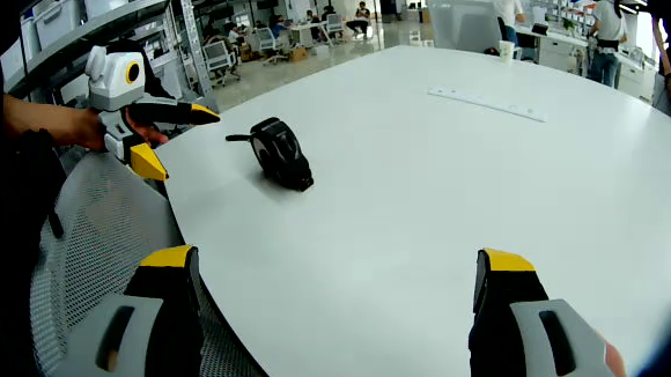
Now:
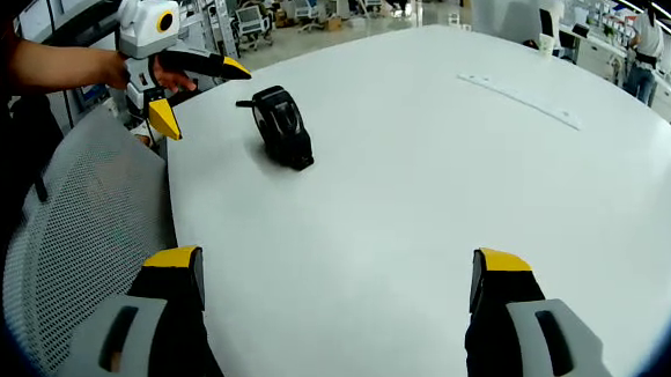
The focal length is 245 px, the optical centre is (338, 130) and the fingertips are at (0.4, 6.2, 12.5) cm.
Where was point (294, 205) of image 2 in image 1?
[298, 224]
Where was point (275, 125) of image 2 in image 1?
[277, 152]
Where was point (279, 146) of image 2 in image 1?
[280, 171]
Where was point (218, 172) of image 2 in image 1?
[222, 201]
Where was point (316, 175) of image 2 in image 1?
[318, 193]
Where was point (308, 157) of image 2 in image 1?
[308, 179]
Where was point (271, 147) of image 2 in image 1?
[271, 173]
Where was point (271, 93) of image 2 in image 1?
[269, 124]
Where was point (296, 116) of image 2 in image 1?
[295, 142]
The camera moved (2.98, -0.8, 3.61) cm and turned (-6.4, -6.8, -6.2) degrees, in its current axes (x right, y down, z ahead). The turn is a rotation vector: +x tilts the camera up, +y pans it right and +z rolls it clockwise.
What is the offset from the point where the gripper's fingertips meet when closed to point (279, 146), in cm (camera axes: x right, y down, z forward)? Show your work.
In image 1: (280, 171)
Lens distortion: small
With the camera's turn undone = (280, 171) rotated by (6.4, 6.8, 6.2) degrees = (308, 138)
Disparity in x = 308 − 279 = 29 px
Pixels from centre = 308 − 338 = -30 px
Depth = (focal length × move right − pixels from centre × move ahead) ÷ disparity = (245 × 2.98 − (-30) × 3.61) ÷ 29 = (730.1 − (-108.3)) ÷ 29 = 838.4 ÷ 29 = 28.9 cm
Right of the camera ≈ -7.2 cm
Down from the camera ≈ 1.9 cm
From the fingertips = (right, down, depth) − fingertips = (-7.2, 1.9, 28.9) − (0.4, 6.2, 12.5) = (-7.6, -4.3, 16.4) cm
If I closed now, would that point be between the fingertips? no
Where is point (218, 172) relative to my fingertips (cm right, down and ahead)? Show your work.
In image 1: (222, 201)
Lens distortion: large, but it has little effect on this depth
With the camera's turn undone = (222, 201) rotated by (6.4, 6.8, 6.2) degrees = (253, 159)
Disparity in x = 253 − 218 = 35 px
Pixels from centre = 253 − 338 = -85 px
Depth = (focal length × move right − pixels from centre × move ahead) ÷ disparity = (245 × 2.98 − (-85) × 3.61) ÷ 35 = (730.1 − (-306.85)) ÷ 35 = 1036.95 ÷ 35 = 29.6 cm
Right of the camera ≈ -16.1 cm
Down from the camera ≈ 5.6 cm
From the fingertips = (right, down, depth) − fingertips = (-16.1, 5.6, 29.6) − (0.4, 6.2, 12.5) = (-16.5, -0.6, 17.1) cm
If I closed now, would that point be between the fingertips? no
